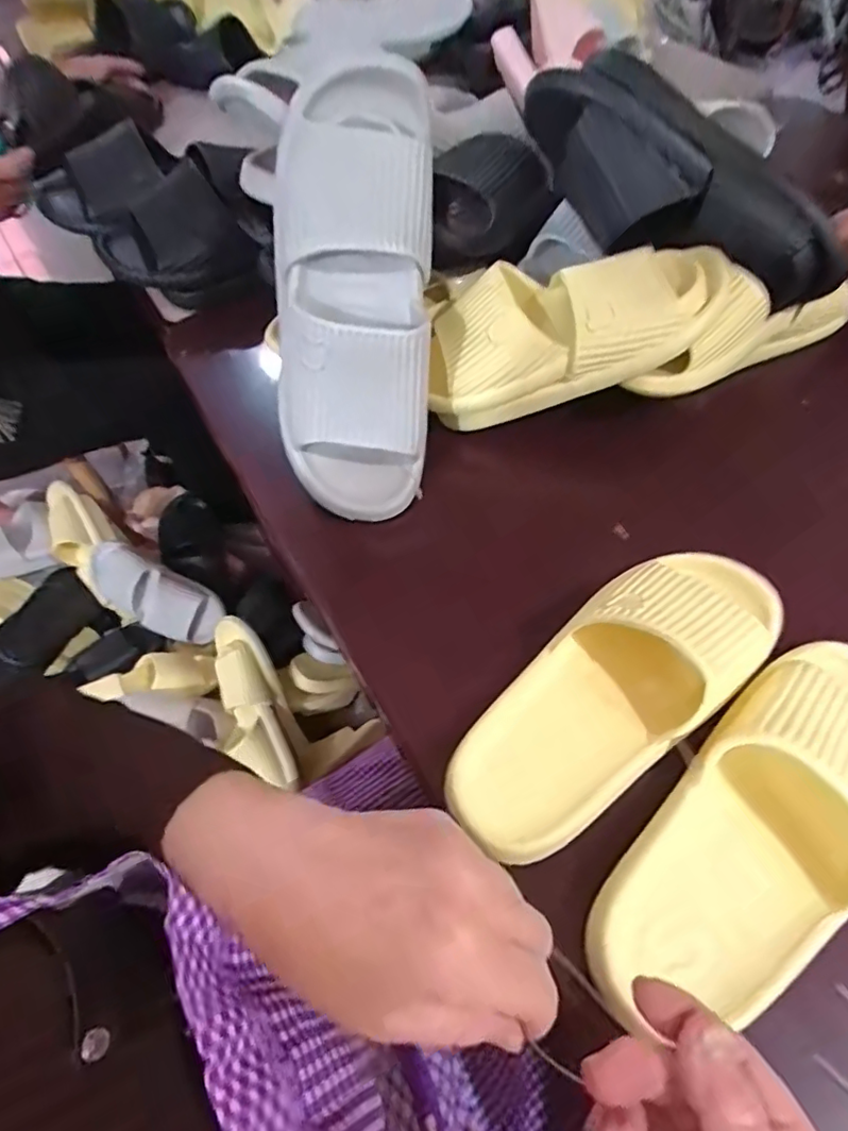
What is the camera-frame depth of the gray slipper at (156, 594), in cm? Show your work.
Edge pixels: (89, 563), (216, 629)
Actual size parallel to the image plane ≈ 26.1 cm
Size in the image = √((216 - 89)² + (629 - 563)²) = 143 px
Focal length ≈ 600 px
Depth = focal length · actual size / size in the image = 600 · 26.1 / 143 = 109.5 cm
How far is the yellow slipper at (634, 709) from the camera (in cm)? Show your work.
Edge pixels: (473, 838), (746, 566)
Actual size parallel to the image plane ≈ 23.8 cm
Size in the image = √((746 - 473)² + (838 - 566)²) = 385 px
Depth = focal length · actual size / size in the image = 600 · 23.8 / 385 = 37.1 cm
